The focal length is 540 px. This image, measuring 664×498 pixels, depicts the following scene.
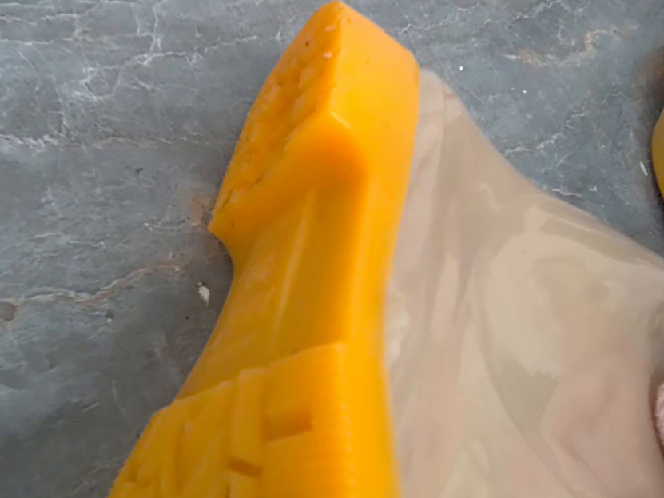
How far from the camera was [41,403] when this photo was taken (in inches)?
4.87

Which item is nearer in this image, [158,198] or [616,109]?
[158,198]

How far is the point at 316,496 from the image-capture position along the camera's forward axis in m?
0.07

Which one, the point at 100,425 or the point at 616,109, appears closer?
the point at 100,425

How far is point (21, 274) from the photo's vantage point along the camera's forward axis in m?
0.13

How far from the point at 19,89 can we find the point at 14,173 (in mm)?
27

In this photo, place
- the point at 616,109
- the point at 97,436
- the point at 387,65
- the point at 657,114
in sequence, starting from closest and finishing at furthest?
1. the point at 97,436
2. the point at 387,65
3. the point at 616,109
4. the point at 657,114

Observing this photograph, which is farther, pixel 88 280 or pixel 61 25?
pixel 61 25

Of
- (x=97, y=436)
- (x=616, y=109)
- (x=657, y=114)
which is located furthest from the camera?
(x=657, y=114)

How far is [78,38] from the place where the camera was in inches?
6.70

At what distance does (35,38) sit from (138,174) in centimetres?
5.2

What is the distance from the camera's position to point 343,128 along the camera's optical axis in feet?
0.41

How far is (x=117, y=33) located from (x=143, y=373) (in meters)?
0.11

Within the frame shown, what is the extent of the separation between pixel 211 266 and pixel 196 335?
22 millimetres

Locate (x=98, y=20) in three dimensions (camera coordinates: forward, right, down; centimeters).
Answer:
(17.7, -8.1, -7.3)

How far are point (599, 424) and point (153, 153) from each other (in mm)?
200

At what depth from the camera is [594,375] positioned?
24.5 centimetres

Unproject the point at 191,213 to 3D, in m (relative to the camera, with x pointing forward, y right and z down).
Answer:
(0.169, -0.046, -0.011)

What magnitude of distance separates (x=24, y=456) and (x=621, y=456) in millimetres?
222

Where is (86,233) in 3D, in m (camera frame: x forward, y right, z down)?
(0.147, -0.072, -0.004)

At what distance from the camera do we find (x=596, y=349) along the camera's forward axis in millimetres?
254

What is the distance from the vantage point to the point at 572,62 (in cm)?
36.5

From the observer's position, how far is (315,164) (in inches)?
4.95
